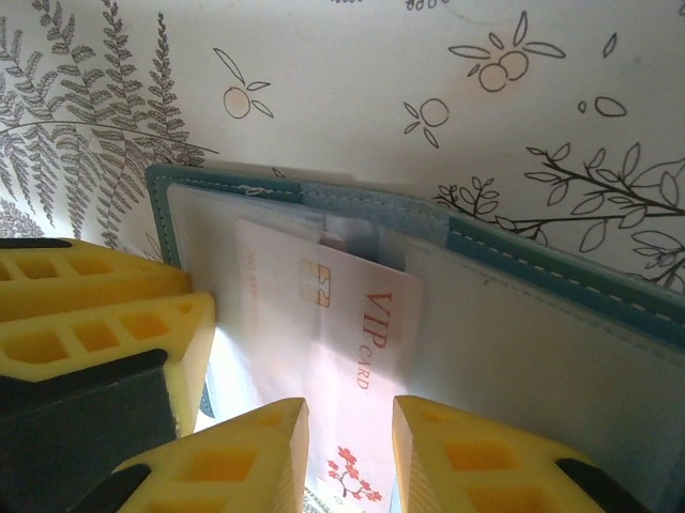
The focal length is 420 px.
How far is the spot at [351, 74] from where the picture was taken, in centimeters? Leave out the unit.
9.0
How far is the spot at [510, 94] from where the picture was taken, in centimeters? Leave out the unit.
7.7
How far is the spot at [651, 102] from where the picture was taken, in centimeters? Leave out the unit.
6.8
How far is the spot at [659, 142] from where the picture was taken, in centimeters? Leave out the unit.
7.0
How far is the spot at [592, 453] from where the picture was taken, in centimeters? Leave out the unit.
8.4
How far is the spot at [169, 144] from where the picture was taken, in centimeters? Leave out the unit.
12.5
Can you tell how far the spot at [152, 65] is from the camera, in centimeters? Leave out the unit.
11.6
